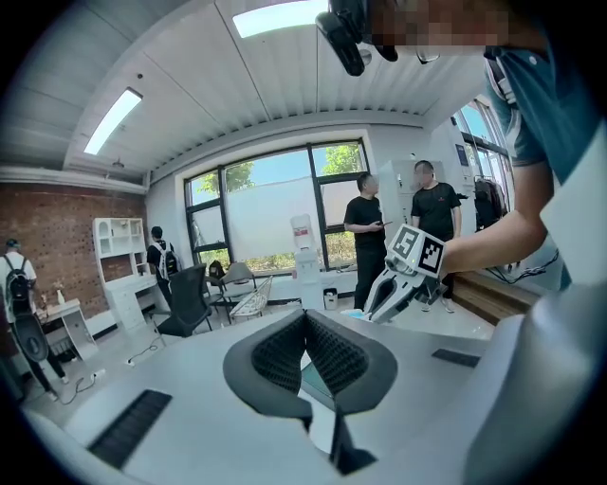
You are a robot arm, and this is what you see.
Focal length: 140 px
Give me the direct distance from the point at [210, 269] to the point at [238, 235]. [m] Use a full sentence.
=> The direct distance between the point at [210, 269] and the point at [238, 235] works out to 0.950 m.
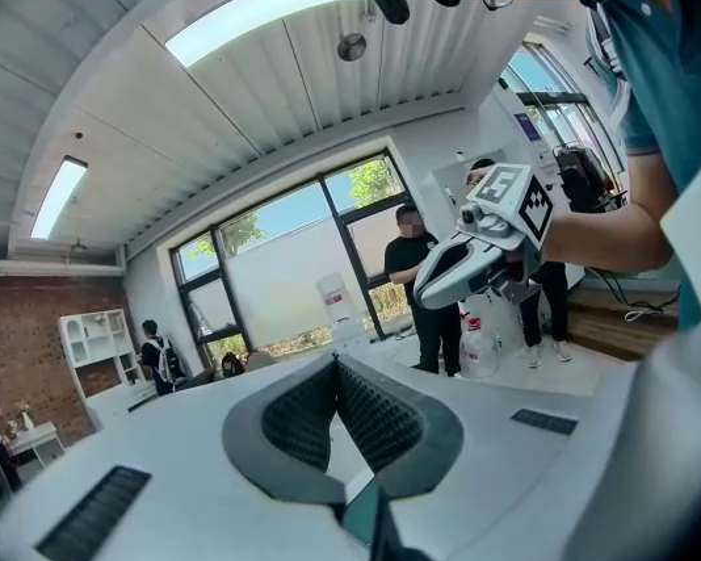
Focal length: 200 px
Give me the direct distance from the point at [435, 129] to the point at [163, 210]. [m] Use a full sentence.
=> The direct distance between the point at [435, 129] and the point at [163, 210] works out to 4.407 m.
